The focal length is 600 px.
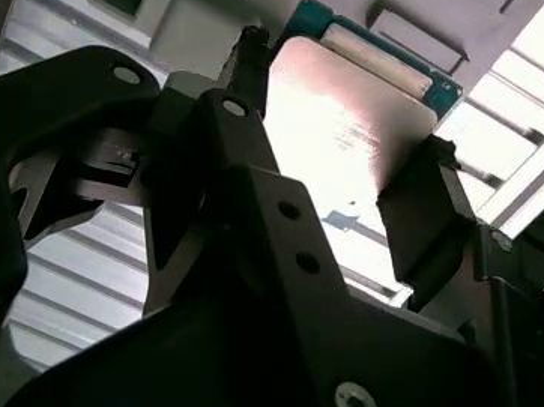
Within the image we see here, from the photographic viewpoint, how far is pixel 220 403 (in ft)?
0.221

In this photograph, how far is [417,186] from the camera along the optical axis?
5.58 inches

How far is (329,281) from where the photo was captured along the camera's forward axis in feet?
0.256

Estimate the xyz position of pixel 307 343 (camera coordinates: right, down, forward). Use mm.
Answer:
(4, 15, 67)

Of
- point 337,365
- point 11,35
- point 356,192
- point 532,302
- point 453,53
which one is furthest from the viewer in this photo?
point 11,35

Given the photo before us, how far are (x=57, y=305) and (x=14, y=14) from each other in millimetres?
240

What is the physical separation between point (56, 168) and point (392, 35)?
0.819ft

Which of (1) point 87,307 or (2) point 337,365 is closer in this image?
(2) point 337,365

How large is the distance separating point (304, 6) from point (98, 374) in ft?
0.307

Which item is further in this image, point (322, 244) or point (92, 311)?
point (92, 311)

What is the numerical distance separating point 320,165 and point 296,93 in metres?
0.021

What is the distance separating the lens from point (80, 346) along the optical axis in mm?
516

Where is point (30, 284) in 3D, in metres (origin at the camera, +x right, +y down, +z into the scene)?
(-0.188, 0.063, 0.478)

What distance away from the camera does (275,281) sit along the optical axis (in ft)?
0.245

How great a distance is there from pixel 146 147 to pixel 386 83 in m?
0.060

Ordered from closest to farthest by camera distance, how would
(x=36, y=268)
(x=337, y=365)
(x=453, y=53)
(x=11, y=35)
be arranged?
1. (x=337, y=365)
2. (x=453, y=53)
3. (x=11, y=35)
4. (x=36, y=268)

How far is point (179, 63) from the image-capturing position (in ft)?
0.647

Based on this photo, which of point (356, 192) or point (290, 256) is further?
point (356, 192)

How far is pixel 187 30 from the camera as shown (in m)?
0.190

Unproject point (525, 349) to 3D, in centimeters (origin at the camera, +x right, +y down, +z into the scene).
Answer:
(3.6, 2.1, 8.6)

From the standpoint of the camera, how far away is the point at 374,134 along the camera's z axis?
0.469 ft

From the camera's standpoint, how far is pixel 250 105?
0.370ft

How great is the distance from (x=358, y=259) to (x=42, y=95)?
0.361 metres
